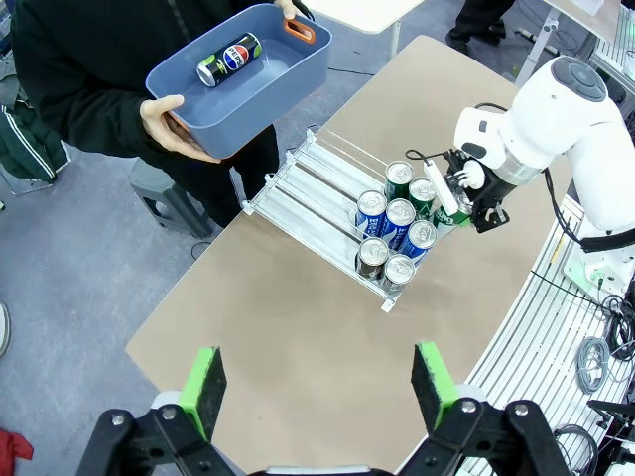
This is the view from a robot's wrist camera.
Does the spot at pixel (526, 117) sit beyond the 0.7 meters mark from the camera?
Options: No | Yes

No

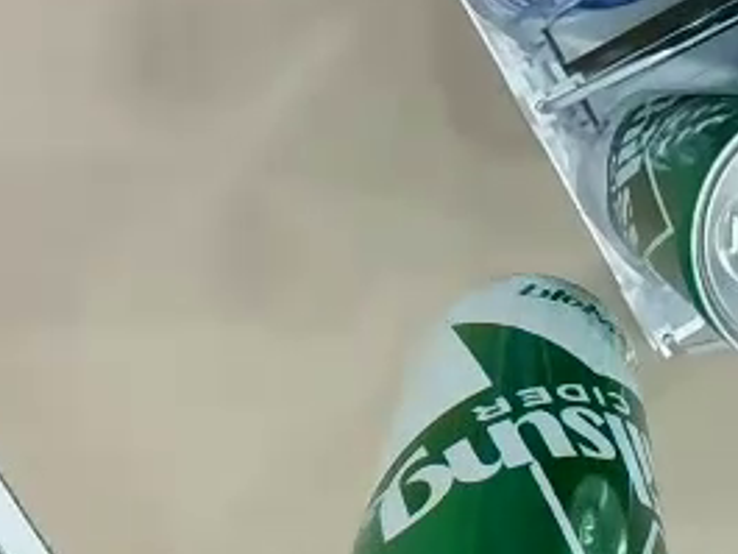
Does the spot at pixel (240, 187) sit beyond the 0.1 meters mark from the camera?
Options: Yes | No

Yes

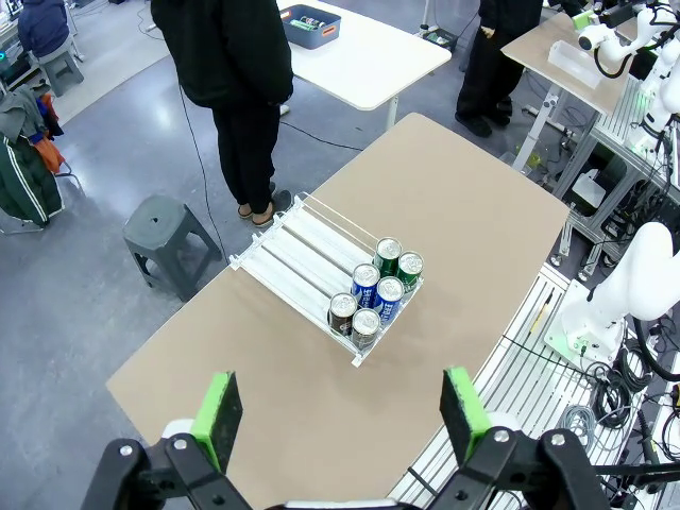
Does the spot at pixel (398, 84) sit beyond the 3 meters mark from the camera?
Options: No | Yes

No

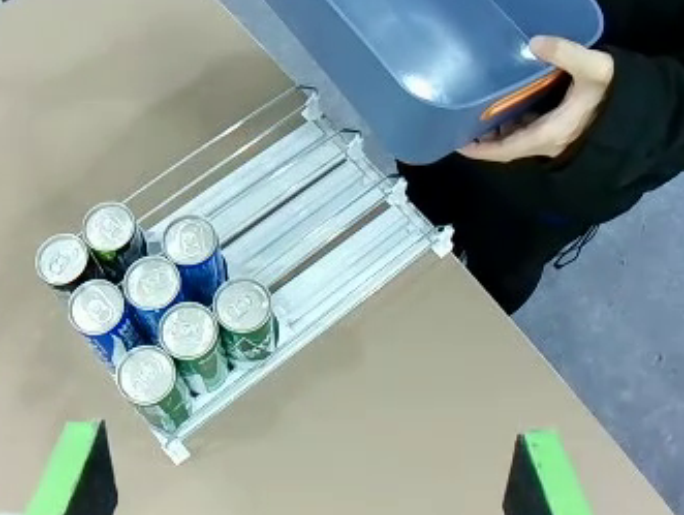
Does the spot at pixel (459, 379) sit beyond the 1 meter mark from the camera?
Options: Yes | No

No

